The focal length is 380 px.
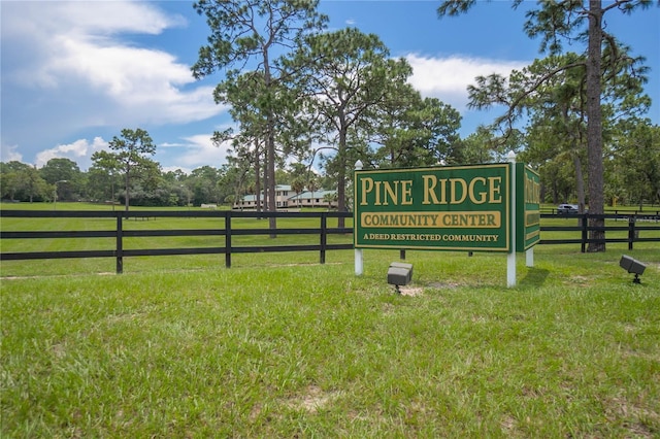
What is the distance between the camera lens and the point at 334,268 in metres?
7.35

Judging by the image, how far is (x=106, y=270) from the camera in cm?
992

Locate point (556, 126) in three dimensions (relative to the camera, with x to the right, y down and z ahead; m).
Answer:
(8.87, -3.66, 14.98)

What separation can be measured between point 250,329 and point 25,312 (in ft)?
7.74

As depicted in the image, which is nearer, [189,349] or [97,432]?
[97,432]

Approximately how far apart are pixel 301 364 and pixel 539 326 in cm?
255

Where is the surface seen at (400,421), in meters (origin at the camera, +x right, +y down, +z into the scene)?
(0.47, 1.35, 2.55)

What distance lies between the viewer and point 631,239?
497 inches

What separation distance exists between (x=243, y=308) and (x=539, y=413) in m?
2.85

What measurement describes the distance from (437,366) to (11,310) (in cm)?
427

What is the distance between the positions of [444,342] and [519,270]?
434 centimetres

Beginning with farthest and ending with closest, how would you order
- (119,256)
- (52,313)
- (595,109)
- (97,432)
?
1. (595,109)
2. (119,256)
3. (52,313)
4. (97,432)

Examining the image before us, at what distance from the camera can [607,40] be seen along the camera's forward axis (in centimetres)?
1284

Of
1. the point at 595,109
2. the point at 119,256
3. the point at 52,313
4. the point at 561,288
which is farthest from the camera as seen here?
the point at 595,109

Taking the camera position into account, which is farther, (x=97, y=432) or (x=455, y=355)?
(x=455, y=355)

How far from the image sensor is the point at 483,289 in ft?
18.1

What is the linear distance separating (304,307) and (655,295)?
4651mm

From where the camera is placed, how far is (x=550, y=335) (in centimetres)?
377

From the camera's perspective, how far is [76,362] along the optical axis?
117 inches

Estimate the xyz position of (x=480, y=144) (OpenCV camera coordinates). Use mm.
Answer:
(8144, -4058, 20750)

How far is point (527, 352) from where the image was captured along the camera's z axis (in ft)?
11.2

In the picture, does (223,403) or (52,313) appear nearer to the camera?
(223,403)

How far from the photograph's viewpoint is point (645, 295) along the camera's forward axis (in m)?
5.06
